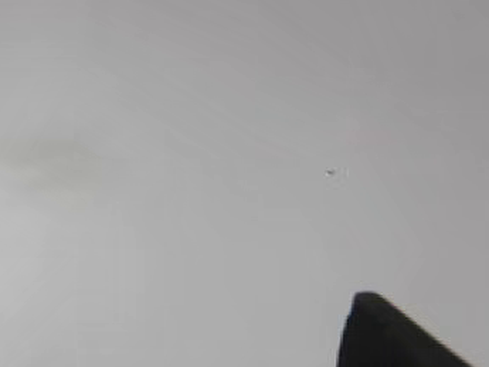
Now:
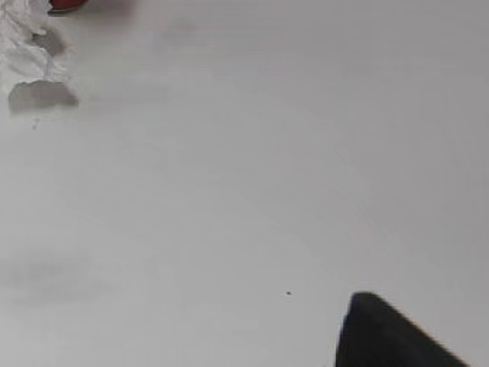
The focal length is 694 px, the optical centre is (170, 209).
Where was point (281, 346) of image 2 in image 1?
[317, 241]
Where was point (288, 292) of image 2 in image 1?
[329, 177]
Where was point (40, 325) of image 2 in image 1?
[53, 215]
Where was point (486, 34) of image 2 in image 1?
out of view
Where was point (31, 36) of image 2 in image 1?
out of view
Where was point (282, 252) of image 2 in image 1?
[326, 128]
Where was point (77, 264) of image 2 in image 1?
[92, 143]
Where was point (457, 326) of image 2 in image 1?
out of view
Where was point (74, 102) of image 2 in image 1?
out of view
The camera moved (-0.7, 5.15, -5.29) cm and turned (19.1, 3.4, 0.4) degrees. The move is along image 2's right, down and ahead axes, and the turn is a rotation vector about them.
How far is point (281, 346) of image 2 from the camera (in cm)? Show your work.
In image 1: (317, 241)
Lens distortion: small
Corrected for the turn = (317, 241) rotated by (-19.1, -3.4, -0.4) degrees = (284, 483)
Disparity in y = 483 - 346 = 137 px
Pixels from centre = 483 - 209 = 274 px
Depth = (focal length × move down - pixels from centre × move ahead) / disparity = (694 × 5.15 - 274 × (-5.29)) / 137 = (3574.1 - (-1449.46)) / 137 = 5023.56 / 137 = 36.7 cm
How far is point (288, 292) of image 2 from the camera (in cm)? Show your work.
In image 1: (329, 177)
Lens distortion: small
Corrected for the turn = (329, 177) rotated by (-19.1, -3.4, -0.4) degrees = (292, 412)
Disparity in y = 412 - 292 = 120 px
Pixels from centre = 412 - 209 = 203 px
Depth = (focal length × move down - pixels from centre × move ahead) / disparity = (694 × 5.15 - 203 × (-5.29)) / 120 = (3574.1 - (-1073.87)) / 120 = 4647.97 / 120 = 38.7 cm
